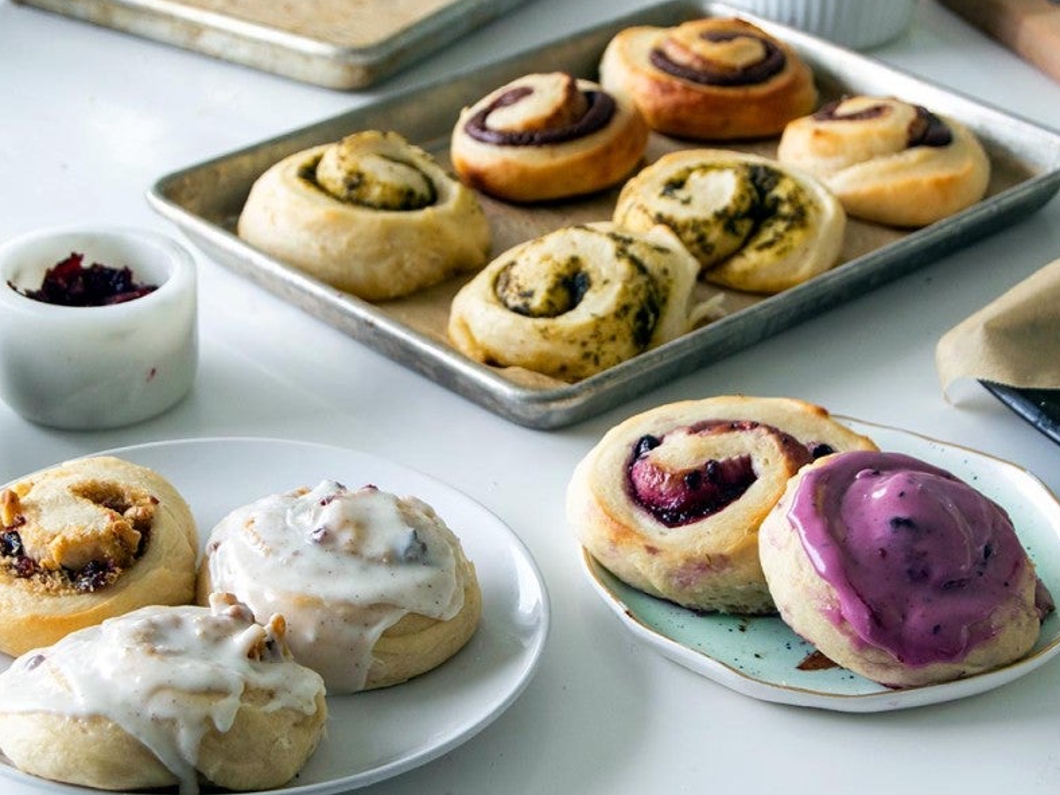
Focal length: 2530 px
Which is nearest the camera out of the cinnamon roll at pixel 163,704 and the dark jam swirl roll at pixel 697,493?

the cinnamon roll

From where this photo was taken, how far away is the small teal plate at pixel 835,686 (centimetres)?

85.8 cm

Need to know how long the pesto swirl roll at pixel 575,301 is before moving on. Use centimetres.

10.6 cm

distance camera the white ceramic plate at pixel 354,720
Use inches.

33.0 in

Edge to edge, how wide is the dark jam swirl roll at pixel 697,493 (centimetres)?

9.9 cm

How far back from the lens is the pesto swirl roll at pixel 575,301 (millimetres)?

1062 mm

